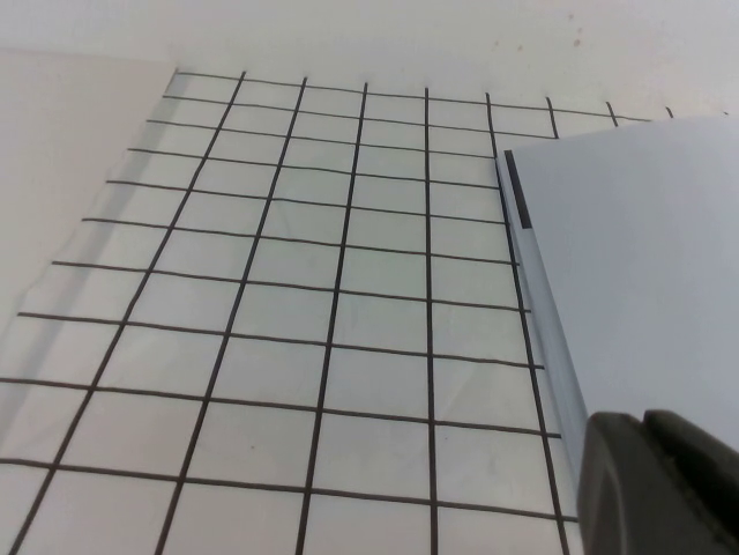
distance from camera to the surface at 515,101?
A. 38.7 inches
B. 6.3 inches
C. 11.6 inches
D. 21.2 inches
D
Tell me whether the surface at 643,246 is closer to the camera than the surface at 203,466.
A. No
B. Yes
A
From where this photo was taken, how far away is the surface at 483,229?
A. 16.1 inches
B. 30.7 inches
A
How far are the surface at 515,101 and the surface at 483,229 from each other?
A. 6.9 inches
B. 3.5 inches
A
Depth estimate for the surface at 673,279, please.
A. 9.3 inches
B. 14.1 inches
B
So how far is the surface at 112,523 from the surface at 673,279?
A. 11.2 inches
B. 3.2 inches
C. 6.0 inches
A
